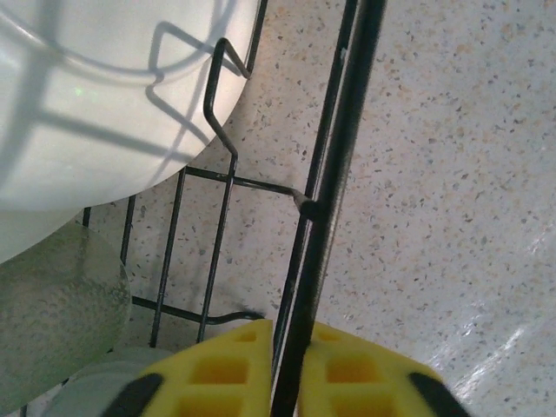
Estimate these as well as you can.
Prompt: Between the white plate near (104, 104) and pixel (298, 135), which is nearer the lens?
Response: The white plate near (104, 104).

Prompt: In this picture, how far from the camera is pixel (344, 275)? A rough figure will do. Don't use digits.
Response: Nineteen centimetres.

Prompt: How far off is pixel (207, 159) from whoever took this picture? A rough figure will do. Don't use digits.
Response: Nineteen centimetres.

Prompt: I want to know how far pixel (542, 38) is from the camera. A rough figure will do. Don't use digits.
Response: Sixteen centimetres.

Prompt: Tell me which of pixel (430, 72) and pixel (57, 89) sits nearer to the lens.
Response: Pixel (57, 89).

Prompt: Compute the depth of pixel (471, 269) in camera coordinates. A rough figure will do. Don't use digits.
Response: Seventeen centimetres.

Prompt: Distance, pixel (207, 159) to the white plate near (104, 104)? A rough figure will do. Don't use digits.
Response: Nine centimetres.

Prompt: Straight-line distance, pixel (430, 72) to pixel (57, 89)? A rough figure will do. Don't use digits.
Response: Sixteen centimetres.

